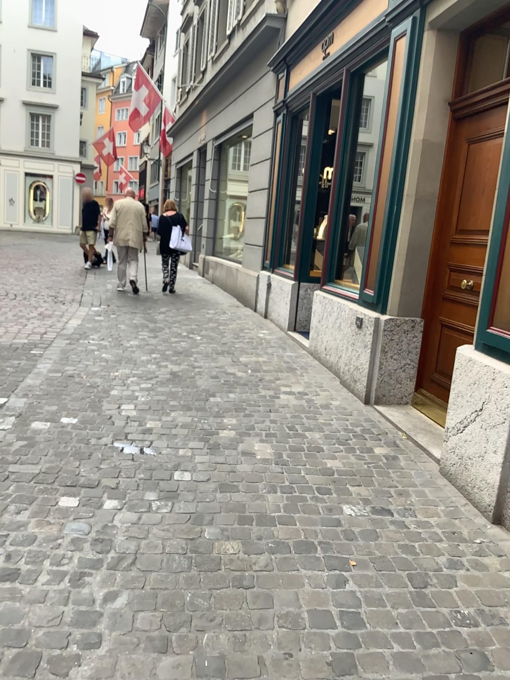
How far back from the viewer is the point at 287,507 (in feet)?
8.71

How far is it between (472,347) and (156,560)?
1921 mm

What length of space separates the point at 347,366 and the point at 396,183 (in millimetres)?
1501

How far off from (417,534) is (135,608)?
4.14ft

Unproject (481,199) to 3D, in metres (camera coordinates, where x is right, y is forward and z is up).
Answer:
(1.43, 3.57, 0.84)

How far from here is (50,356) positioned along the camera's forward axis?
4.84 metres

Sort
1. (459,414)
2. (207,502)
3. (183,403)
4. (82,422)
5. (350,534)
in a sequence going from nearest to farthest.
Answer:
1. (350,534)
2. (207,502)
3. (459,414)
4. (82,422)
5. (183,403)

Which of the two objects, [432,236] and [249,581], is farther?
[432,236]

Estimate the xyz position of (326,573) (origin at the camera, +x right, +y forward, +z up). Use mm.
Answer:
(278, 2168, -920)

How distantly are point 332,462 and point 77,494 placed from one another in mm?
1387

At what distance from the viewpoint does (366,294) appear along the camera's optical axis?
173 inches

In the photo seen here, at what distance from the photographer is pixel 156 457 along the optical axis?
3.08m

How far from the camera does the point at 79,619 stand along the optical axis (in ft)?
6.04

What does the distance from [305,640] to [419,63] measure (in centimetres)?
360

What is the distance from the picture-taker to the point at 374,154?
14.4 ft

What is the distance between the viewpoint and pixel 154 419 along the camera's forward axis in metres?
3.61

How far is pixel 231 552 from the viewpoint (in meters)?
2.26

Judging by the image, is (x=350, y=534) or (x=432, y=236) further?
(x=432, y=236)

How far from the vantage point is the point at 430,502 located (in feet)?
9.18

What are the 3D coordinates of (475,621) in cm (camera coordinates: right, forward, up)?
(77, 197, -100)

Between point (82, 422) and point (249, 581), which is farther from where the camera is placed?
point (82, 422)

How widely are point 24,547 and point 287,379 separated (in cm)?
281

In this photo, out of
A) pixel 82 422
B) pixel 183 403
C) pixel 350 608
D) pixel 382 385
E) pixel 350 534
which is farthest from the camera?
pixel 382 385
